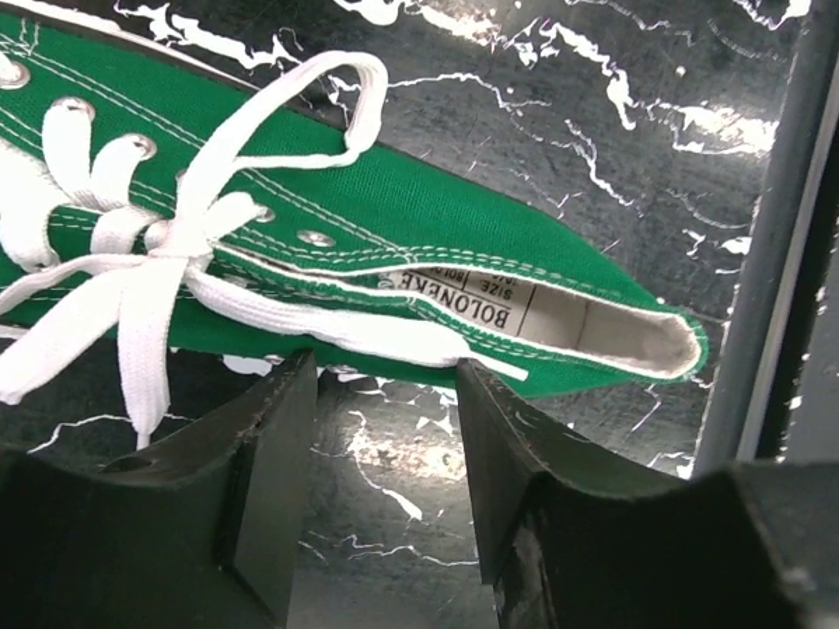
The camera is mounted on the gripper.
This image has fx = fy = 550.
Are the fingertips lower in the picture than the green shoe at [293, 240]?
yes

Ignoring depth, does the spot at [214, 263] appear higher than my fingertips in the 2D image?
yes

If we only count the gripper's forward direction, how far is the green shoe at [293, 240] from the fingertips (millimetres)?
11

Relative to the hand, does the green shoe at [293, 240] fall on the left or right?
left

